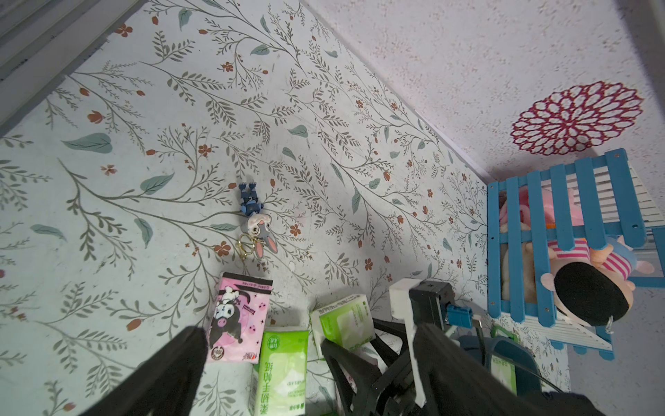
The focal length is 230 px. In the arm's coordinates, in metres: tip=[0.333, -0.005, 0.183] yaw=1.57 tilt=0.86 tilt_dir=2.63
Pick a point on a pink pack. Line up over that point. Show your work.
Pink pack: at (237, 316)
Going straight down, the gripper lands at: (238, 299)
Gap right in the image: about 0.000 m
Gap up in the image: about -0.015 m
Image right, in the arm's axes = (cos(yaw), sin(yaw)) = (cos(1.57), sin(1.57)) = (0.001, 1.000)
Image up, in the arm's axes = (-sin(yaw), cos(yaw)) = (-1.000, 0.001)
Move = gap right * image right + gap up * image up = 0.000 * (0.001, 1.000) + (-0.015) * (-1.000, 0.001) = (0.015, 0.000) m
Target = tip + move = (0.333, -0.005) + (0.015, 0.000) = (0.348, -0.005) m
Length of the move = sqrt(0.015^2 + 0.000^2) = 0.015 m
Lined up to begin with (within 0.02 m)? 0.015 < 0.02, so yes
